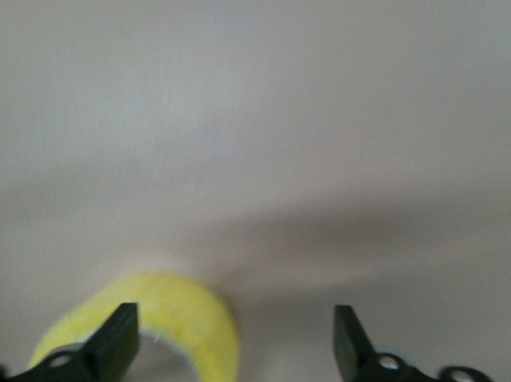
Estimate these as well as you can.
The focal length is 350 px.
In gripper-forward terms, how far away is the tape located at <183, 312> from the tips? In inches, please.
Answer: 1.3 inches
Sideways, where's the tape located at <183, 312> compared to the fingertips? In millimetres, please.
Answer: left 34 millimetres
